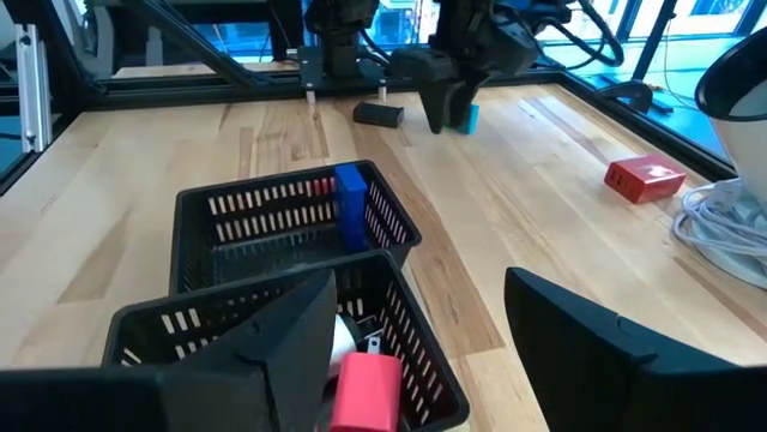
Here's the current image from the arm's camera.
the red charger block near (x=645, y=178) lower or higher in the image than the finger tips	higher
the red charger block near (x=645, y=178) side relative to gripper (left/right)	right
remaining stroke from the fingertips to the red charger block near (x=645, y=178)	11 inches
